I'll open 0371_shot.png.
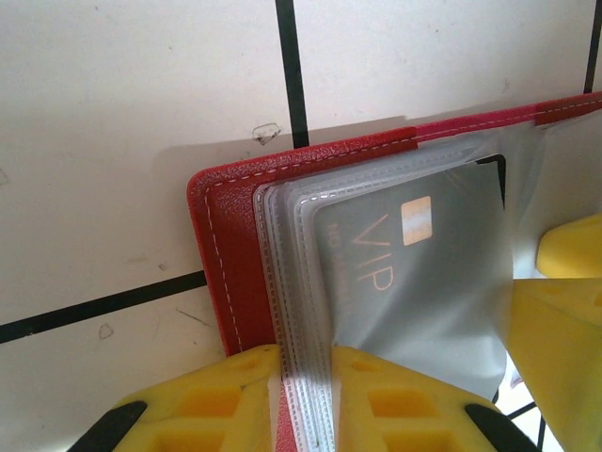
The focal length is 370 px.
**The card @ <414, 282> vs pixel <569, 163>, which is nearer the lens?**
Depth-wise, of the card @ <414, 282> and pixel <569, 163>, the nearer is the card @ <414, 282>.

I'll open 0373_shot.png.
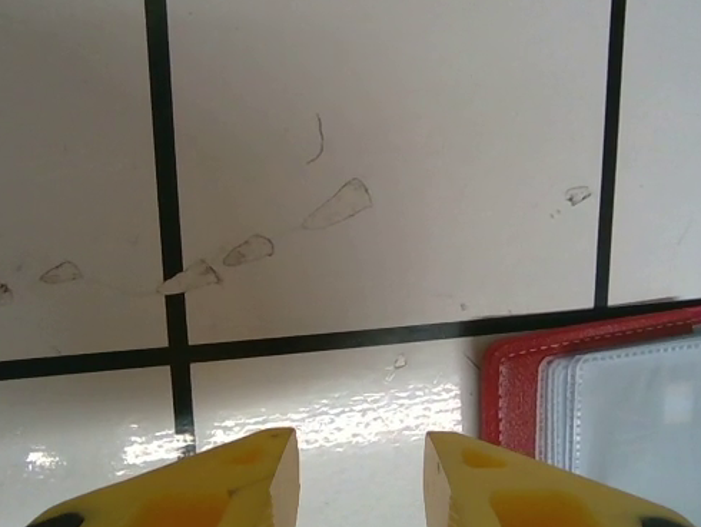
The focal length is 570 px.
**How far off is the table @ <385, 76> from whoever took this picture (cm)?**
The range from the camera to the table @ <385, 76> is 11.6cm.

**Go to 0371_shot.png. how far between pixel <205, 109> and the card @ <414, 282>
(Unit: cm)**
The estimated distance from the card @ <414, 282> to pixel <205, 109> is 6.7cm.

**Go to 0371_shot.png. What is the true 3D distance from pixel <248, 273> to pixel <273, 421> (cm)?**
The distance separating pixel <248, 273> and pixel <273, 421> is roughly 3.3cm.

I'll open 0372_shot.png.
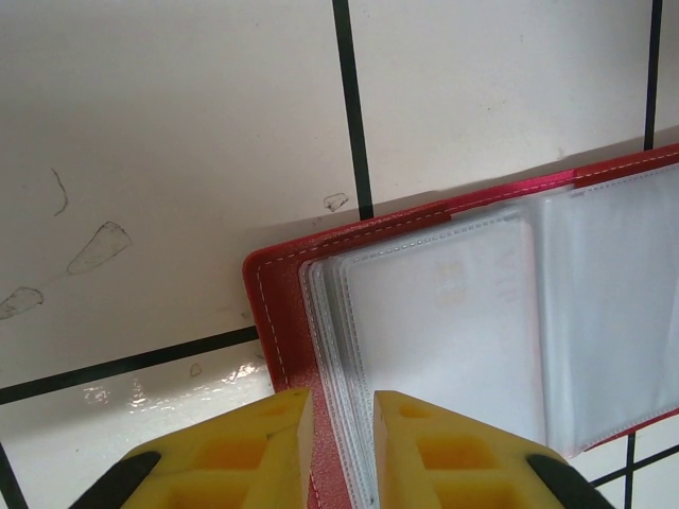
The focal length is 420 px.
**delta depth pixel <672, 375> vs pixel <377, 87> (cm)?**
The distance from the camera to pixel <672, 375> minus the distance to pixel <377, 87> comes out to 5.4cm.

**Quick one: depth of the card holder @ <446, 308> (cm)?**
The z-distance from the camera to the card holder @ <446, 308> is 11.0cm.

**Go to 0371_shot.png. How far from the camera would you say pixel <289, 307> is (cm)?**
Judging by eye, pixel <289, 307> is 8.9cm from the camera.

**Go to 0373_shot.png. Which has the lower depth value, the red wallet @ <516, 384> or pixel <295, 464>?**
Comparing how far the red wallet @ <516, 384> and pixel <295, 464> are from the camera, the nearer is pixel <295, 464>.

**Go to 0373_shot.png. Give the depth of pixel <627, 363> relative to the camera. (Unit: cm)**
Pixel <627, 363> appears at a camera distance of 13.3cm.

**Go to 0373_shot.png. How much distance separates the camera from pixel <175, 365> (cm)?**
Along the camera's viewing axis, pixel <175, 365> is 11.8cm out.

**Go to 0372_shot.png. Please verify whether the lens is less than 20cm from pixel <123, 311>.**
yep

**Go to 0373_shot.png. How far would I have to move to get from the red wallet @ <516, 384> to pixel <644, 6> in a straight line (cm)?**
Straight-line distance, the red wallet @ <516, 384> to pixel <644, 6>: 9.1cm.

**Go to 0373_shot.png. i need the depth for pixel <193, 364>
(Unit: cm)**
Pixel <193, 364> has a depth from the camera of 11.8cm.

